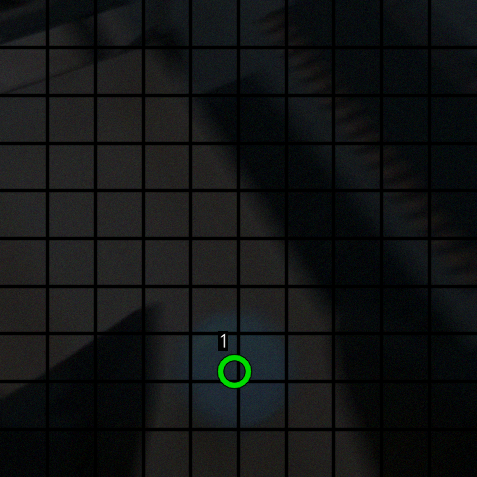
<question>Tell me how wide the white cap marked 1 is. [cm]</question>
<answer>The real-world width of the white cap marked 1 is close to 2.6 cm.</answer>
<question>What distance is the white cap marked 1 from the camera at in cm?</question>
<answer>Looking through the camera, the white cap marked 1 is about 10.3 cm away.</answer>
